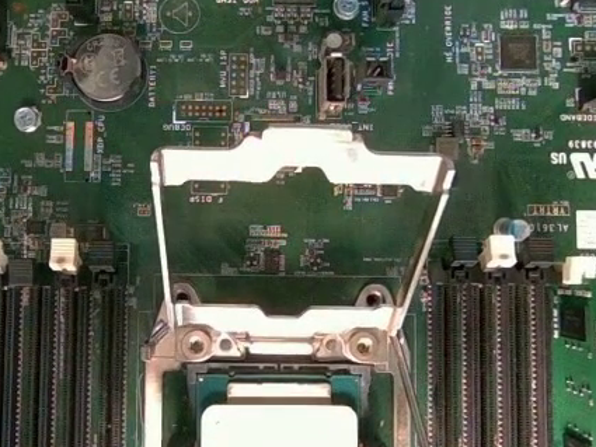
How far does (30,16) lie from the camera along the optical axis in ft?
0.52

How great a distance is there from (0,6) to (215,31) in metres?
0.06

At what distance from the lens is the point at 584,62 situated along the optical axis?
17.6cm

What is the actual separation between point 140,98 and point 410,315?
101mm

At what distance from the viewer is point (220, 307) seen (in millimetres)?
150

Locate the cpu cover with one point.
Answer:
(303, 164)

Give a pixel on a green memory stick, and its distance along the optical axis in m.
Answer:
(579, 400), 0.151 m

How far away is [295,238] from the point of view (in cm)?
16.3

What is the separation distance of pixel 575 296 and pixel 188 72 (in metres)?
0.12

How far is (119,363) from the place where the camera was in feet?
0.50

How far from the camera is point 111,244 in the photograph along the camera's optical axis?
14.5 cm

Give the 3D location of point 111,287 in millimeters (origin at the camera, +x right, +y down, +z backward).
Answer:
(-53, 18, -152)

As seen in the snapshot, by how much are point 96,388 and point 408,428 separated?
0.09m

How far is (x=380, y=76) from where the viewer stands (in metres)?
0.16

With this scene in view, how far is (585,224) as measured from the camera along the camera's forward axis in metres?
0.17

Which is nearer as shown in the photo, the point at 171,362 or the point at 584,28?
the point at 171,362

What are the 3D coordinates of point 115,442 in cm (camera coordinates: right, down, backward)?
(-5.1, 6.2, -15.1)

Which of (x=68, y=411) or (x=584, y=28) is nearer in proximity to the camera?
(x=68, y=411)
